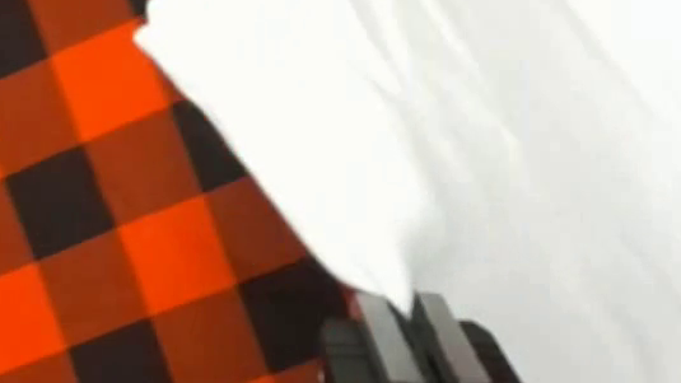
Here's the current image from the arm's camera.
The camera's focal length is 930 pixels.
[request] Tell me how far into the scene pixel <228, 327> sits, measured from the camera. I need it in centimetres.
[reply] approx. 39.5cm
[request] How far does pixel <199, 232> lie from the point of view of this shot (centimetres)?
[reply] approx. 39.6cm
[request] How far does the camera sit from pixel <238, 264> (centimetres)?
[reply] approx. 39.5cm
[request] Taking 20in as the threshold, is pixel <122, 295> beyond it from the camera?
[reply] no
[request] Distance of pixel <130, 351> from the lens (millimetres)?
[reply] approx. 398mm
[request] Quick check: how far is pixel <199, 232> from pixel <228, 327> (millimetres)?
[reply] approx. 43mm
